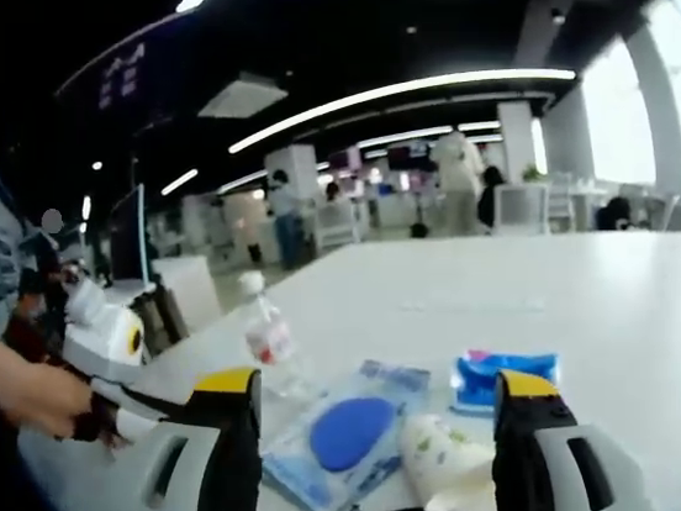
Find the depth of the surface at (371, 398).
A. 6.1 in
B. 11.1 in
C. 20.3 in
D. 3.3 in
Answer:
B.
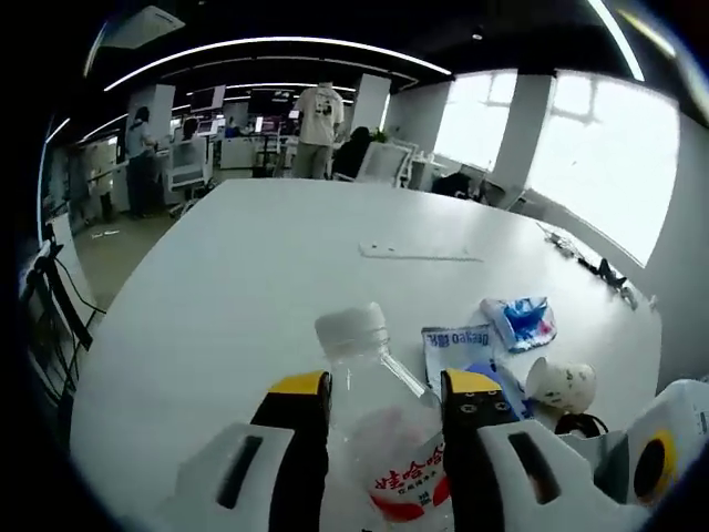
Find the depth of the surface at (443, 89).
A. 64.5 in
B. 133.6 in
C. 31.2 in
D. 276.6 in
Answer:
B.
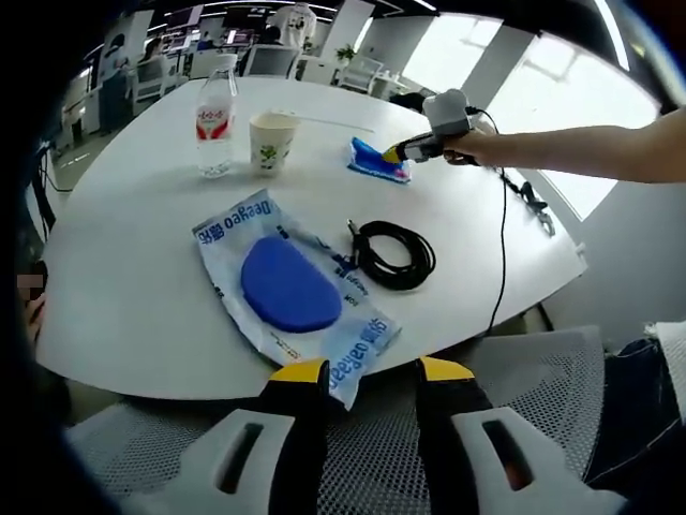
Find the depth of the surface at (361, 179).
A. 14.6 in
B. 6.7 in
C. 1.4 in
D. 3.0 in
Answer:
A.
